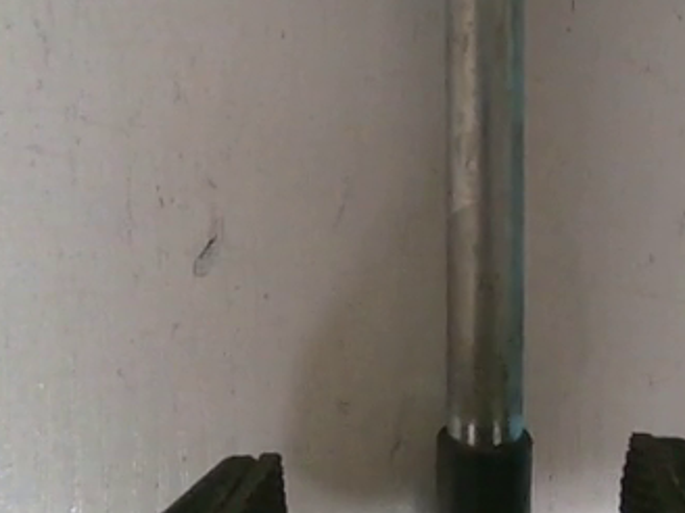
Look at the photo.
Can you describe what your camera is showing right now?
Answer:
A straight, shiny silver rod with a black sleeve at its lower end runs from the top edge to the bottom edge of the view, right of centre. Behind it is a plain pale greyish surface with small scuffs and dark marks. Two dark gripper fingers show at the bottom edge, one on each side of the rod.
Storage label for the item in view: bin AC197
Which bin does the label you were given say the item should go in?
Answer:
It should go in bin AC197.
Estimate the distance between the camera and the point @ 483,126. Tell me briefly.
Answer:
That's 9.8 centimetres.
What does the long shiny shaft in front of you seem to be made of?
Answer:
Metal
